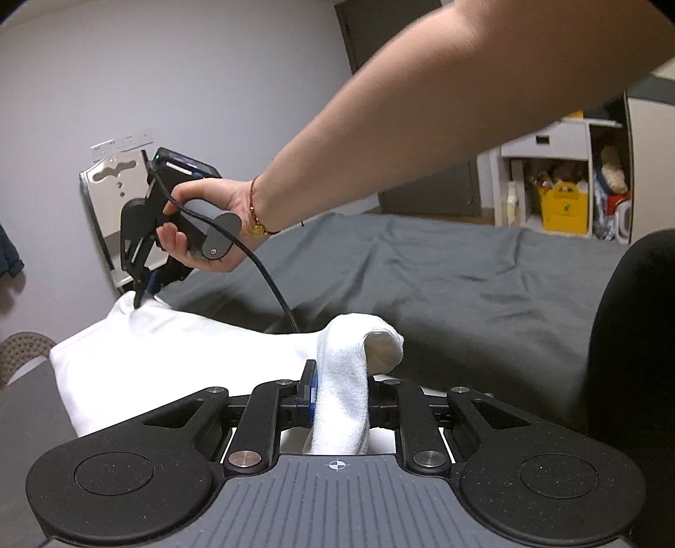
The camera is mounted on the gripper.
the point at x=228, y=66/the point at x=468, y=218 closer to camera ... point at x=228, y=66
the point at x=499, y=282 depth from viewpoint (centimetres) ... 31.0
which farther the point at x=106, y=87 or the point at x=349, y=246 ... point at x=106, y=87
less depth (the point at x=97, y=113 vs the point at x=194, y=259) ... point at x=194, y=259
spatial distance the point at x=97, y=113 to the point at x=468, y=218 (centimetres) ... 234.9
